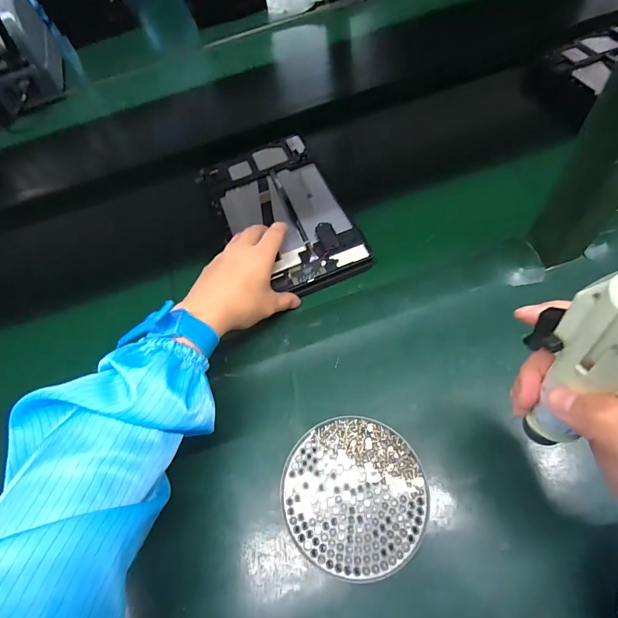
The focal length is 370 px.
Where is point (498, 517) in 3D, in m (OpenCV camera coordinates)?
(0.146, 0.161, 0.285)

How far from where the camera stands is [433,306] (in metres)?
0.37

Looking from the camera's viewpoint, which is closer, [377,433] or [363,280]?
[377,433]

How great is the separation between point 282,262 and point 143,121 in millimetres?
753

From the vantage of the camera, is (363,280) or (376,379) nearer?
(376,379)

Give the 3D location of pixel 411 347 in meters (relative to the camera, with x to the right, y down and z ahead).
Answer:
(0.099, 0.037, 0.355)

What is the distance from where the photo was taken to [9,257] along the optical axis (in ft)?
2.53

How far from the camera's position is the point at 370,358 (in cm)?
35.8

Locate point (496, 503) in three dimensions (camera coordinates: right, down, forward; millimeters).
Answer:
(147, 153, 290)

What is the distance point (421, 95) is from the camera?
753 mm

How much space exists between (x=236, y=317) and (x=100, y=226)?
2.417 feet

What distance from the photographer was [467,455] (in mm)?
310

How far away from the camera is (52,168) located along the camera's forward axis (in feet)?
2.88

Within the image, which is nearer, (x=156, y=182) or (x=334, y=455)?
(x=334, y=455)

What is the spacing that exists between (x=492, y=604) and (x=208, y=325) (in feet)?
0.96

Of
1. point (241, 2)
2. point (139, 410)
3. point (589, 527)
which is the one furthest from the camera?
point (241, 2)

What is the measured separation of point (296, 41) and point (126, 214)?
554 millimetres

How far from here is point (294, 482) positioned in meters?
0.30

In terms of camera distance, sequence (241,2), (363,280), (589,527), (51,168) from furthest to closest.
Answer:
(51,168) > (241,2) > (363,280) > (589,527)

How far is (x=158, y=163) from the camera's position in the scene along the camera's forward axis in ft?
3.04

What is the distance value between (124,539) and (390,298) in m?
0.30

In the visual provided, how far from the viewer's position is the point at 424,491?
0.939 feet

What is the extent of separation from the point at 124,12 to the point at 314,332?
34.04 inches
